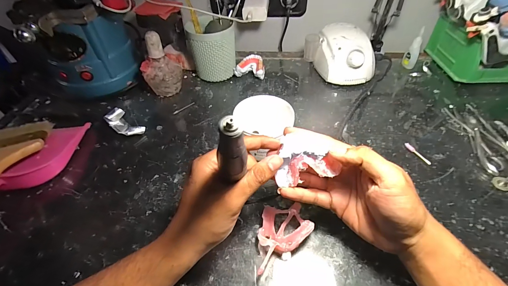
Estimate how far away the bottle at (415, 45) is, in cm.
54.4
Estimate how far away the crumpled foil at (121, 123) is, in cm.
44.1
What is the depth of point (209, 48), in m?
0.49
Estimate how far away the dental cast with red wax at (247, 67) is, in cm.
55.8
